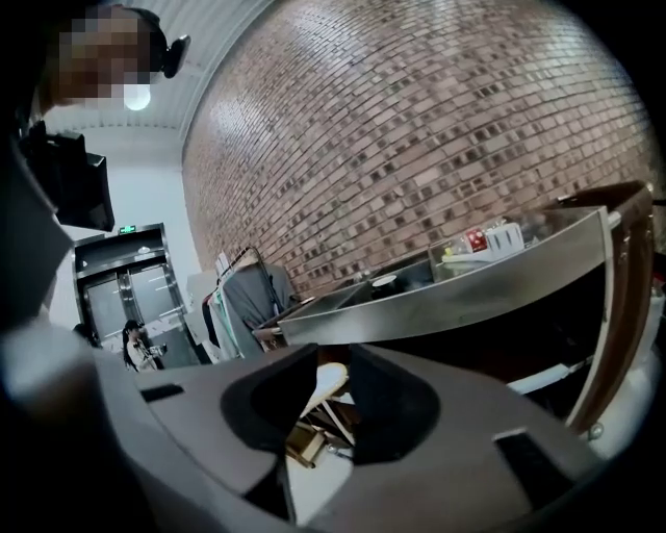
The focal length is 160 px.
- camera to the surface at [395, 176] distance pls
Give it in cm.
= 60.6
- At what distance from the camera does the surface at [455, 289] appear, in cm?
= 18.5
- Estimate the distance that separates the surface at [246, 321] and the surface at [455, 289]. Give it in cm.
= 94.5
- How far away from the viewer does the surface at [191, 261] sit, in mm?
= 2367
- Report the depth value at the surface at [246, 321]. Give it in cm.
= 79.9
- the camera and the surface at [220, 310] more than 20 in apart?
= Yep
